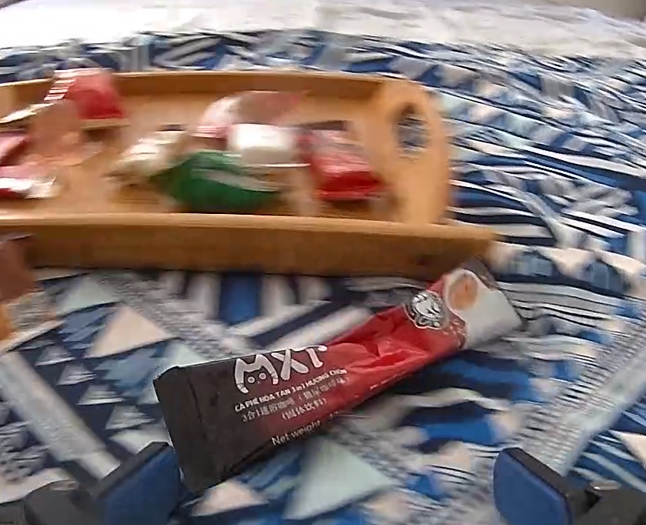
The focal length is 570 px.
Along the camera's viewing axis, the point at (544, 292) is 24 cm out.
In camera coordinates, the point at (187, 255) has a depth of 25 cm.
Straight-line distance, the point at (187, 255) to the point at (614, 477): 19 cm.
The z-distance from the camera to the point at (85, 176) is 32 cm.
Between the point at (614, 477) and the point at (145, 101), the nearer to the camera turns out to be the point at (614, 477).
